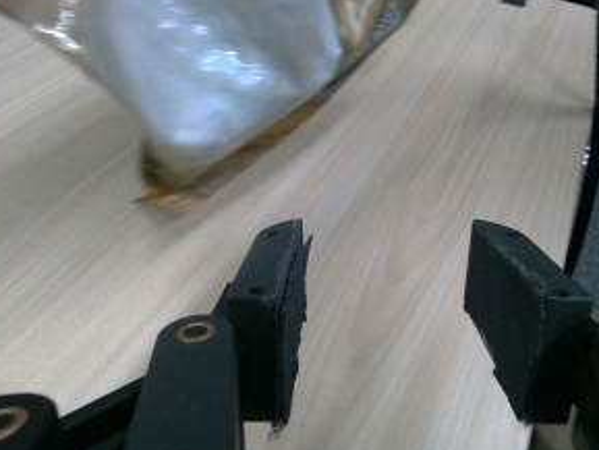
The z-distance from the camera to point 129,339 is one hundred eighty-three millimetres.
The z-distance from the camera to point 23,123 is two hundred sixty-seven millimetres.
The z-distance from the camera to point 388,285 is one hundred ninety-six millimetres.
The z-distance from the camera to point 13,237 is two hundred fifteen millimetres.
